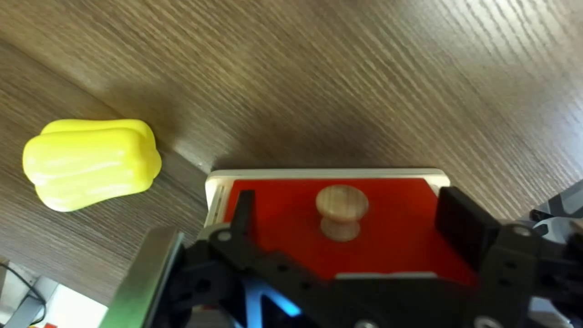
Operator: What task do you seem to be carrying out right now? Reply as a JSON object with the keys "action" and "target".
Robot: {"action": "reaching to grasp or release", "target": "round wooden knob on a red surface"}
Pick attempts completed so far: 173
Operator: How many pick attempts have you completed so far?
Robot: I have completed 173 pick attempts so far.
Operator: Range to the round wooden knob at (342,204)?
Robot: Approx. 6.3 inches.
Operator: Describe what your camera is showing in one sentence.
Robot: My dark gripper fingers are on either side of a round wooden knob on a red panel with a pale rim, with a yellow pepper-shaped toy to the left on a brown wood-grain surface.
